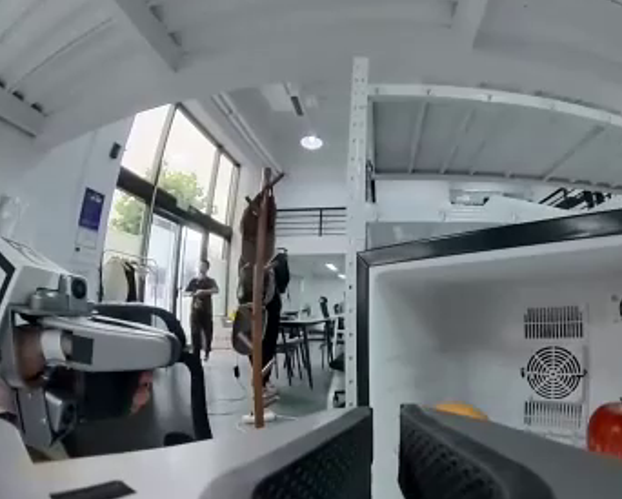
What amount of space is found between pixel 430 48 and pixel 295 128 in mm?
4539

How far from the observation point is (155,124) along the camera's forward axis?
13.884ft

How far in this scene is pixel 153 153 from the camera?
13.925ft

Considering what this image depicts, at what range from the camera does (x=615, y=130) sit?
23.09 inches

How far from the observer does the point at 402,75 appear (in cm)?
147.5

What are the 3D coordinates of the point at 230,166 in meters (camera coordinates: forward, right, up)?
(6.450, -1.905, 1.898)

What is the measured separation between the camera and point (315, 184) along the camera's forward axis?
6954mm

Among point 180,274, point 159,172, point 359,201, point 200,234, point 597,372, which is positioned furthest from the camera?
point 200,234

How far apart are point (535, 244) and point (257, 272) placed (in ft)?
3.02

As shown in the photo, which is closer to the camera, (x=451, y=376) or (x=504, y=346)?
(x=504, y=346)

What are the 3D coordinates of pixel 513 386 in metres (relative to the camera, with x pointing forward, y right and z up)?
(0.311, 0.298, -0.212)

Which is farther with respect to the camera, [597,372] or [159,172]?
[159,172]

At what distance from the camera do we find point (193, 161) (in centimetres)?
519.9

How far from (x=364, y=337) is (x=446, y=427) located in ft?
0.79

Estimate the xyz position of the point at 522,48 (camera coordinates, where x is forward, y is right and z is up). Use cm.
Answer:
(119.1, 122.6, 132.7)

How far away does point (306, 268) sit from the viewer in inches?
254.03

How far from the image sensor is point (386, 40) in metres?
1.43

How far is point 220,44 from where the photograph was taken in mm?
1675

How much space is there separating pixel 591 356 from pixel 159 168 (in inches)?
204.27

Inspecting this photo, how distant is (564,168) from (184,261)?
5.42 meters

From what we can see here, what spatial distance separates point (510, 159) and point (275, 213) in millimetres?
1056

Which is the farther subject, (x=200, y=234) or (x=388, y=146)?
(x=200, y=234)

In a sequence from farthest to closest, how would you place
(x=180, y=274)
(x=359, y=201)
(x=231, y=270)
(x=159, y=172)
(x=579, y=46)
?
(x=231, y=270) > (x=180, y=274) > (x=159, y=172) > (x=579, y=46) > (x=359, y=201)
